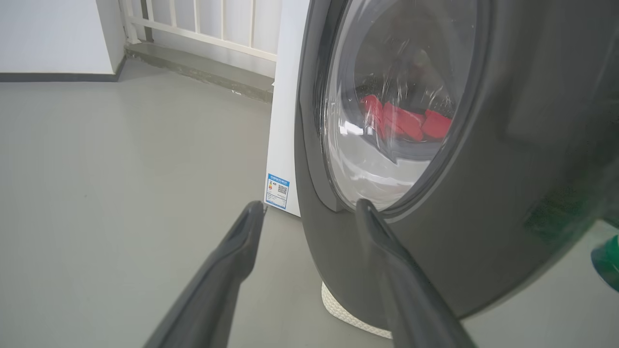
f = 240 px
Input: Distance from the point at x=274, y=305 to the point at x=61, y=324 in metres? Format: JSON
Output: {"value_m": 0.422}
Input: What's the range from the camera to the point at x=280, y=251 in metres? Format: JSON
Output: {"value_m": 0.665}
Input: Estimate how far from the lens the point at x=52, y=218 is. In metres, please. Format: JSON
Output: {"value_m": 0.606}
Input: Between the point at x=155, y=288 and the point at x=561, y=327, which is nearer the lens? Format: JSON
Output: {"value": "point at x=155, y=288"}
